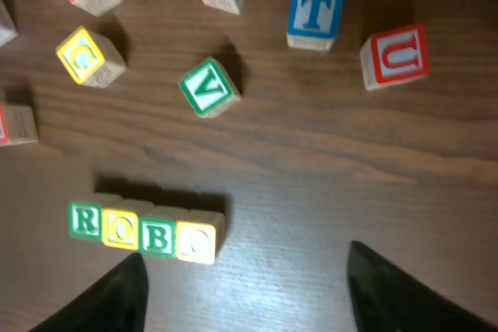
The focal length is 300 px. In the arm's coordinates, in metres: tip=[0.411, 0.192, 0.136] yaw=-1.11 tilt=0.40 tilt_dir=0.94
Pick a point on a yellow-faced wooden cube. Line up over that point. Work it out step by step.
Yellow-faced wooden cube: pixel (88, 54)
Where the gripper would land: (274, 195)
Error right in the image ≈ -0.133 m
Error up in the image ≈ 0.104 m
Image right, in the arm's axes = (cos(yaw), sin(yaw)) = (cos(-1.11), sin(-1.11)) = (0.445, -0.896)
Image up, in the arm's axes = (-sin(yaw), cos(yaw)) = (0.896, 0.445)
Move = error right × image right + error up × image up = -0.133 × (0.445, -0.896) + 0.104 × (0.896, 0.445) = (0.034, 0.165) m
Target = tip + move = (0.411, 0.192) + (0.034, 0.165) = (0.445, 0.357) m
Distance to move = √(0.034² + 0.165²) = 0.168 m
Lined up before moving (within 0.02 m)? 0.168 ≥ 0.02, so no
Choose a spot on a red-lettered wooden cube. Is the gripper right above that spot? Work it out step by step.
Red-lettered wooden cube: pixel (394, 52)
Where the gripper would land: (274, 195)
Error right in the image ≈ 0.073 m
Error up in the image ≈ 0.097 m
Image right, in the arm's axes = (cos(yaw), sin(yaw)) = (cos(-1.11), sin(-1.11)) = (0.445, -0.896)
Image up, in the arm's axes = (-sin(yaw), cos(yaw)) = (0.896, 0.445)
Move = error right × image right + error up × image up = 0.073 × (0.445, -0.896) + 0.097 × (0.896, 0.445) = (0.119, -0.022) m
Target = tip + move = (0.411, 0.192) + (0.119, -0.022) = (0.530, 0.170) m
Distance to move = √(0.119² + (-0.022)²) = 0.121 m
Lined up (within 0.02 m)? 0.121 ≥ 0.02, so no
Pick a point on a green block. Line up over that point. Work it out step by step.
Green block: pixel (159, 227)
Where the gripper would land: (274, 195)
Error right in the image ≈ -0.083 m
Error up in the image ≈ -0.023 m
Image right, in the arm's axes = (cos(yaw), sin(yaw)) = (cos(-1.11), sin(-1.11)) = (0.445, -0.896)
Image up, in the arm's axes = (-sin(yaw), cos(yaw)) = (0.896, 0.445)
Move = error right × image right + error up × image up = -0.083 × (0.445, -0.896) + (-0.023) × (0.896, 0.445) = (-0.058, 0.064) m
Target = tip + move = (0.411, 0.192) + (-0.058, 0.064) = (0.353, 0.256) m
Distance to move = √((-0.058)² + 0.064²) = 0.086 m
Lined up before moving (within 0.02 m)? 0.086 ≥ 0.02, so no
